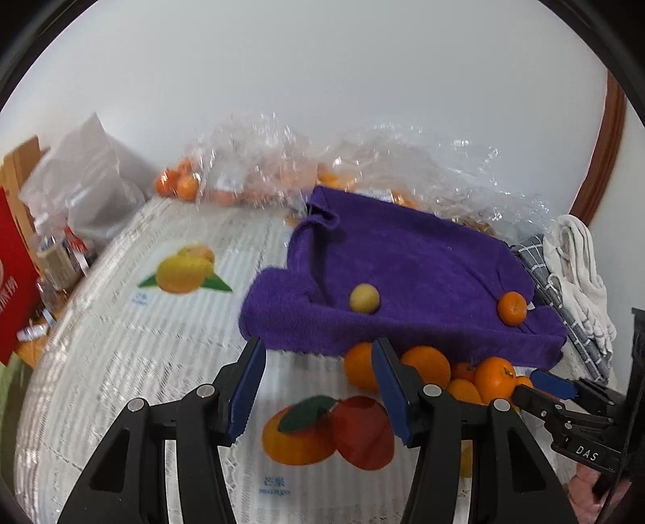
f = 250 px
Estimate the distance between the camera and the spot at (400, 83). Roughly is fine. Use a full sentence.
The spot at (400, 83) lies at roughly 281 millimeters from the camera.
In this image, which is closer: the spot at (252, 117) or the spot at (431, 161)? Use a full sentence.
Depth-wise, of the spot at (252, 117) and the spot at (431, 161), the nearer is the spot at (252, 117).
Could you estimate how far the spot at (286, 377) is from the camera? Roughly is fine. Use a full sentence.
In camera coordinates, the spot at (286, 377) has a depth of 153 millimeters.
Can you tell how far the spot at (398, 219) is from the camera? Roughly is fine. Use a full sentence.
The camera is separated from the spot at (398, 219) by 312 millimeters.
